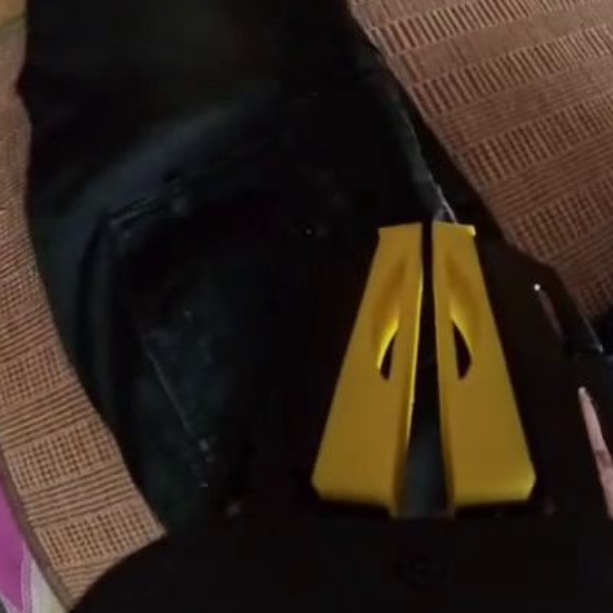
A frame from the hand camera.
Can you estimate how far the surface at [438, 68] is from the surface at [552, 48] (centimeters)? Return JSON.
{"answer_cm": 12.7}
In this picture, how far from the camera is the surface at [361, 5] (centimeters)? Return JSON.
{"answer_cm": 36.4}
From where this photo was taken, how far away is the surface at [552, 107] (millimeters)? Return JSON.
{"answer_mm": 333}
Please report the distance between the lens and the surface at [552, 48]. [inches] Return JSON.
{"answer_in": 13.1}
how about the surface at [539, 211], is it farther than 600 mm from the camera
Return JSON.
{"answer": false}
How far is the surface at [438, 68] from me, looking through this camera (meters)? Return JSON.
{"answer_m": 0.348}
